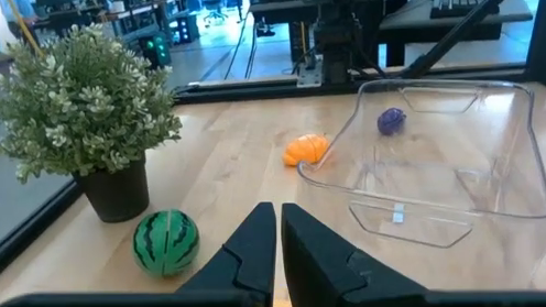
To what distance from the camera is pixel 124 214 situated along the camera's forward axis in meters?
0.418

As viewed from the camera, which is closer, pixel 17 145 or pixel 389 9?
pixel 17 145

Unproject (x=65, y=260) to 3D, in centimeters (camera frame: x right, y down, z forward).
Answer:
(-22.6, 11.6, 36.8)

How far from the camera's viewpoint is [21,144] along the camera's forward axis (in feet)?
1.057

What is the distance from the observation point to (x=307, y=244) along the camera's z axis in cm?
7.9

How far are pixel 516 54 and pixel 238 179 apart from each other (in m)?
0.735

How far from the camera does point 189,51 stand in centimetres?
487.3

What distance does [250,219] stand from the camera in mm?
94

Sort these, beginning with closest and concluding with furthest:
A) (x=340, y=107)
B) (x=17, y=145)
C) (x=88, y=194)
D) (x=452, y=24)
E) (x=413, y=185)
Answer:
1. (x=17, y=145)
2. (x=88, y=194)
3. (x=413, y=185)
4. (x=340, y=107)
5. (x=452, y=24)

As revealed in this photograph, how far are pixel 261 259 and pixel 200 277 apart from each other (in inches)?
0.52

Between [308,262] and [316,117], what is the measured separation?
1.950 feet

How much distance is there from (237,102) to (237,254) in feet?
2.373

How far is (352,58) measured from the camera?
75.2 centimetres

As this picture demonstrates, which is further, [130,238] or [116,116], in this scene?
[130,238]

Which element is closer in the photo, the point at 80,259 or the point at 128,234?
the point at 80,259

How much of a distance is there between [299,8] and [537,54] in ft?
2.289

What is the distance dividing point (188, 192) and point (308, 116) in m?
0.293

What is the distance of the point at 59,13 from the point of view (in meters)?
3.933

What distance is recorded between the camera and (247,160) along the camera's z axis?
1.756 feet

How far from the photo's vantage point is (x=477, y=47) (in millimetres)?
932

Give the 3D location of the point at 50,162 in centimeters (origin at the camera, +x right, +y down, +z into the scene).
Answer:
(-20.7, 0.8, 31.5)

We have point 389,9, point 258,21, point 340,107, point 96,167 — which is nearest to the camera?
point 96,167

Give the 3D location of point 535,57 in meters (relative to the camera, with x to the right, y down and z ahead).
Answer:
(0.473, -0.173, 0.678)
